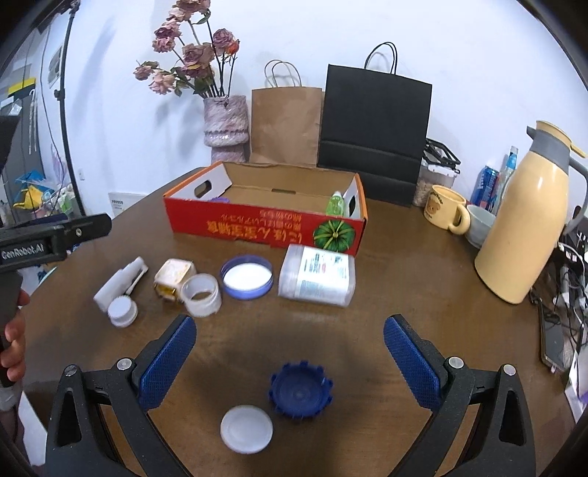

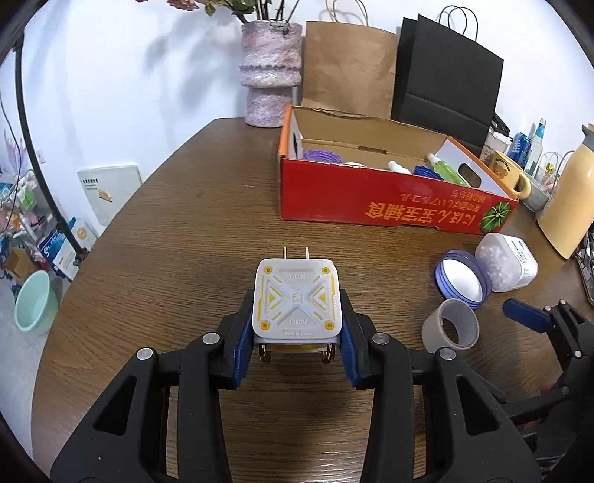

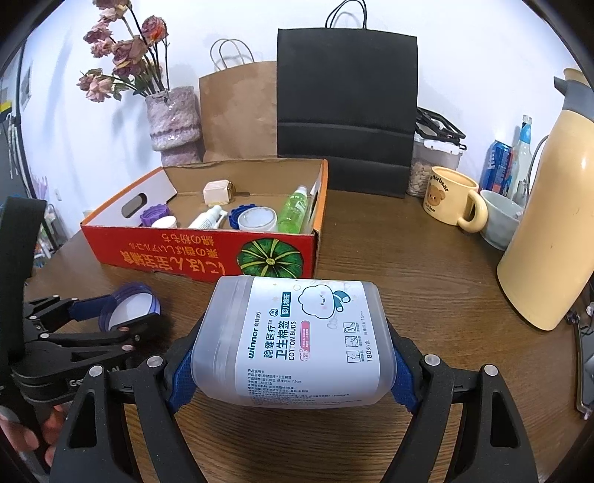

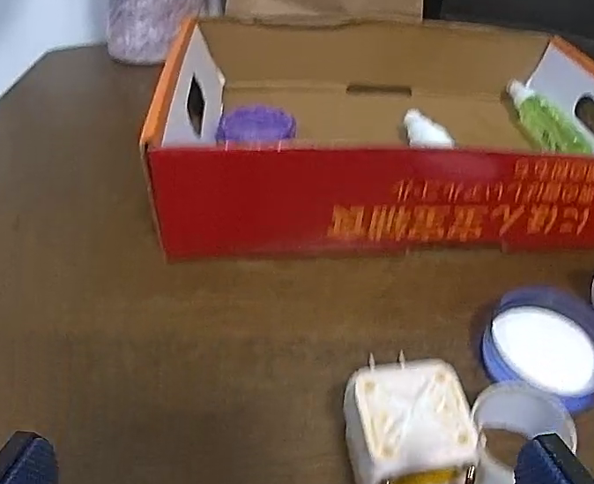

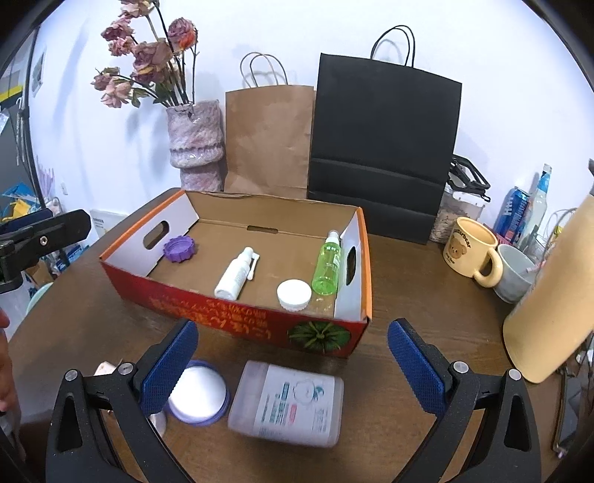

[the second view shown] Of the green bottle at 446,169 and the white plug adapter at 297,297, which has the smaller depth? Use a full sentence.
Weighing the green bottle at 446,169 against the white plug adapter at 297,297 for camera distance, the nearer is the white plug adapter.
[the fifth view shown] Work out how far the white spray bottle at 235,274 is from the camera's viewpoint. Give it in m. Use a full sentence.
Relative to the camera, the white spray bottle at 235,274 sits at a depth of 0.277 m.
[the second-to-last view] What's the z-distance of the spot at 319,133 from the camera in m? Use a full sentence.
The spot at 319,133 is at a depth of 0.398 m.
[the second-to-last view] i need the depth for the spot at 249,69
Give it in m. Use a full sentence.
Measured from the camera, the spot at 249,69 is 0.446 m away.
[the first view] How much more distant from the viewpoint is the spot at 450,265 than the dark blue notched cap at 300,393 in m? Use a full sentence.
The spot at 450,265 is more remote from the camera than the dark blue notched cap at 300,393 by 0.162 m.
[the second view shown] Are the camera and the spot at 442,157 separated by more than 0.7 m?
No
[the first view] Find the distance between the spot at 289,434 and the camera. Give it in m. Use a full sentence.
Measured from the camera, the spot at 289,434 is 0.141 m away.
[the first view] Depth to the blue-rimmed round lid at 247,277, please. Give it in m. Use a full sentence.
The blue-rimmed round lid at 247,277 is at a depth of 0.288 m.
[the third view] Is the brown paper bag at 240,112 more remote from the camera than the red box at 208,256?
Yes
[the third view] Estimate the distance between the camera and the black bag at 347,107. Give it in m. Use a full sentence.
The depth at the black bag at 347,107 is 0.331 m.
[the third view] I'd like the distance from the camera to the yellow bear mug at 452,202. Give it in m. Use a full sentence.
In camera coordinates, the yellow bear mug at 452,202 has a depth of 0.301 m.
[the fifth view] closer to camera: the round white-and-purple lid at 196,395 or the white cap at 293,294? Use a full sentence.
Depth-wise, of the round white-and-purple lid at 196,395 and the white cap at 293,294, the nearer is the round white-and-purple lid.
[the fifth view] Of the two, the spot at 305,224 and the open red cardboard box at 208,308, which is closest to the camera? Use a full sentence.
Of the spot at 305,224 and the open red cardboard box at 208,308, the shallower in depth is the open red cardboard box at 208,308.
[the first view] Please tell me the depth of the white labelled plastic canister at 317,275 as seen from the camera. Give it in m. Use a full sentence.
The distance between the lens and the white labelled plastic canister at 317,275 is 0.240 m.
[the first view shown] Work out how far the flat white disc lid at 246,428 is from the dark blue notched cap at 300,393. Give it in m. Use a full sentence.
Measured point to point, the flat white disc lid at 246,428 and the dark blue notched cap at 300,393 are 0.058 m apart.
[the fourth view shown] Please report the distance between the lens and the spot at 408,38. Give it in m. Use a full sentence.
From the lens, the spot at 408,38 is about 0.437 m away.
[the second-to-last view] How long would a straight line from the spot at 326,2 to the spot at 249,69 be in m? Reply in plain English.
Straight-line distance, the spot at 326,2 to the spot at 249,69: 0.136 m.
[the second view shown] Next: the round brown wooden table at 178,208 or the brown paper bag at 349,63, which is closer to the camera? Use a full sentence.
From the camera's viewpoint, the closer of the round brown wooden table at 178,208 and the brown paper bag at 349,63 is the round brown wooden table.
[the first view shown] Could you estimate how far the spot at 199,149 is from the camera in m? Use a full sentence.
Judging by eye, the spot at 199,149 is 0.706 m from the camera.
